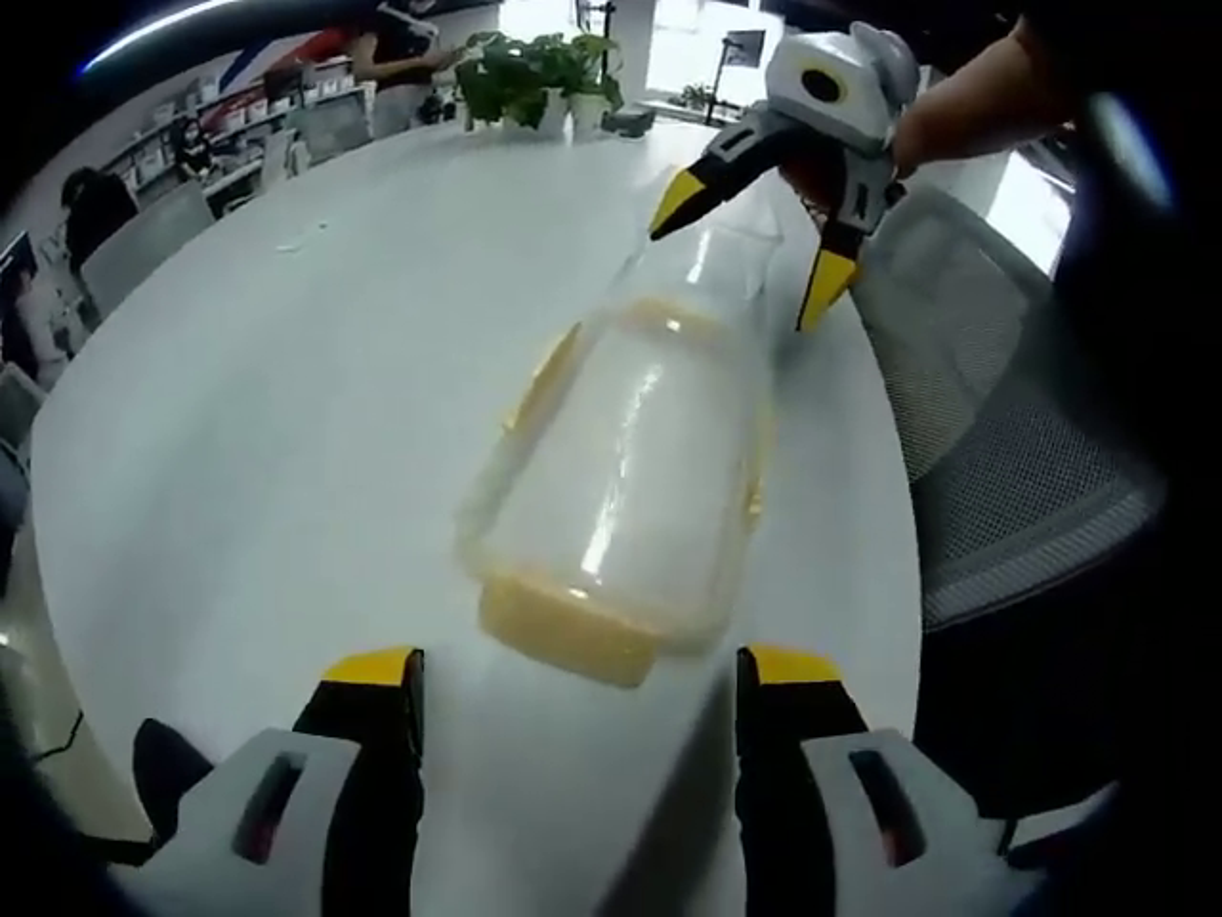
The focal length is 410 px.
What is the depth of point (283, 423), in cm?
17.5
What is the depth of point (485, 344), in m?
0.219
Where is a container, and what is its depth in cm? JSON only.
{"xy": [608, 514], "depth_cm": 16.3}
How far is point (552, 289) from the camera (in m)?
0.259
